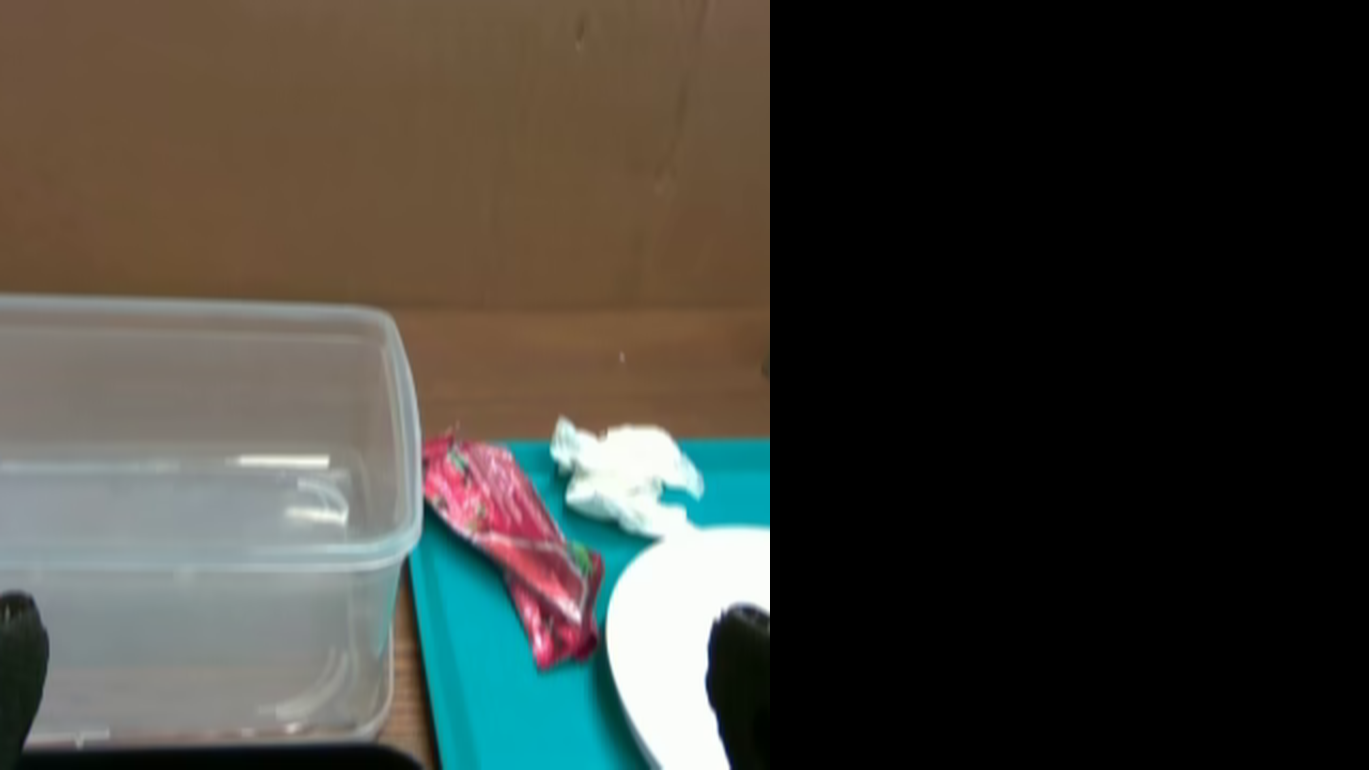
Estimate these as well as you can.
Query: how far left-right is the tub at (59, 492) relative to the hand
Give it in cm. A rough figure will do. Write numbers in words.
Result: Seventeen centimetres left
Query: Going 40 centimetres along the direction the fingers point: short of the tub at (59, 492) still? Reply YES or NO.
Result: NO
